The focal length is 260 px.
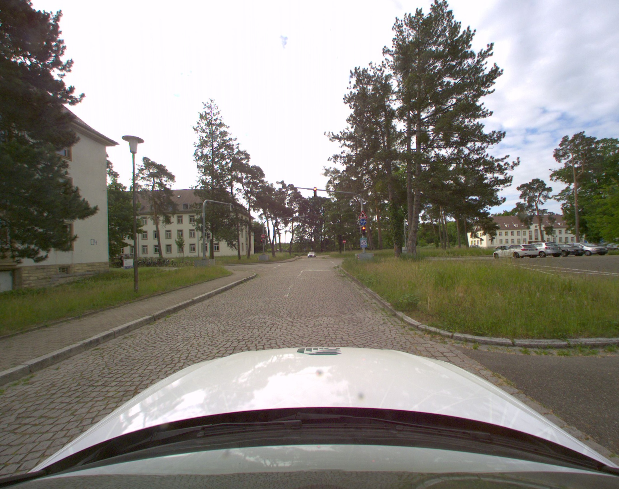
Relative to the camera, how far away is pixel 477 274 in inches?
312

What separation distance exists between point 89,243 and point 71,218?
1553 cm

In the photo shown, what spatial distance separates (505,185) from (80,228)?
1347 inches

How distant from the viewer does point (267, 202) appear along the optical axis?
4461cm

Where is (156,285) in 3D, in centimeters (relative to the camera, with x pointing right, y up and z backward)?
(-607, -162, -1056)

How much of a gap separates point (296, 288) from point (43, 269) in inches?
777

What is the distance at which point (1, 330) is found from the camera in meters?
5.11

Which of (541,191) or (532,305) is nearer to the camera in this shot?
(532,305)

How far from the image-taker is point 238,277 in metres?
16.2

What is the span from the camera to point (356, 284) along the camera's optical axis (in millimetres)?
12295

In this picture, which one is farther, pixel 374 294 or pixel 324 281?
pixel 324 281

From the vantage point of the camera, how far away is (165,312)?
23.7ft

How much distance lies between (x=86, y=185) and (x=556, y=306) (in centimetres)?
2988

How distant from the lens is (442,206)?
2667 cm

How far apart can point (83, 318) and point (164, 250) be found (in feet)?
215

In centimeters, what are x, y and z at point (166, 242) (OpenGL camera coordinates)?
(-3479, 33, -6486)

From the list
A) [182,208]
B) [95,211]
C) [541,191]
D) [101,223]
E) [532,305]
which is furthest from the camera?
[541,191]

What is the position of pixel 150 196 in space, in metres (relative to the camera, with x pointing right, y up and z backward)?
(-32.94, 9.77, -55.37)

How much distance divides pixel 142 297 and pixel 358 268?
35.1 ft

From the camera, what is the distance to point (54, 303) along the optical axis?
22.5 ft

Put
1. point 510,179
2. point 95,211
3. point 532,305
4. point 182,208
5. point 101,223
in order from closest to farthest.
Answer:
point 532,305, point 95,211, point 510,179, point 101,223, point 182,208

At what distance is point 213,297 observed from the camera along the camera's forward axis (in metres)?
10.0
